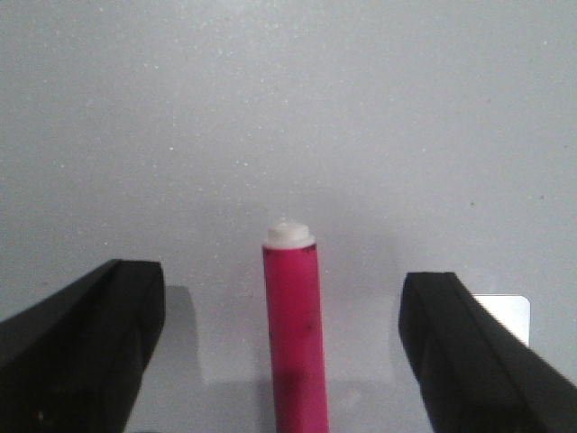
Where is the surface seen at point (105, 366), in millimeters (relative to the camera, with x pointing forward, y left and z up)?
(73, 30, -28)

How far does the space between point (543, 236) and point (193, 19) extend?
0.405ft

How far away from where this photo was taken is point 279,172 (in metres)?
0.133

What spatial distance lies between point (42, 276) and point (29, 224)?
0.64 inches

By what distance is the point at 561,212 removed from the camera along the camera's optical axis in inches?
5.31

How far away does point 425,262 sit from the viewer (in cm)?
13.5

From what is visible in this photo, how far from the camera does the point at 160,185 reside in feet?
0.437

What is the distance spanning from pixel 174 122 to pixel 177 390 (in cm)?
8.1

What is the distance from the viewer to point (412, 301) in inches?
3.98

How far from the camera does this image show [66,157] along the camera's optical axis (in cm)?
13.3

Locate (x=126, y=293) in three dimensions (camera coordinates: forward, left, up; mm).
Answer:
(94, 34, -21)

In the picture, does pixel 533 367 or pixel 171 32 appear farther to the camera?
pixel 171 32

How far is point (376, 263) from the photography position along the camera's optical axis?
0.135 metres

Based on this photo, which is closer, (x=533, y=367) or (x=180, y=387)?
(x=533, y=367)

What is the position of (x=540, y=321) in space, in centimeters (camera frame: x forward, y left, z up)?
(13.6, -7.7, -3.8)

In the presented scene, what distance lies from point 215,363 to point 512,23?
0.135 metres

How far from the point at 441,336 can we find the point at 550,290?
0.073 m

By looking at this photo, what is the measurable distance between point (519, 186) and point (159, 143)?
109mm

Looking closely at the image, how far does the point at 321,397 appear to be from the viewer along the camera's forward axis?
126 millimetres

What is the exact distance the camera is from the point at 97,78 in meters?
0.132
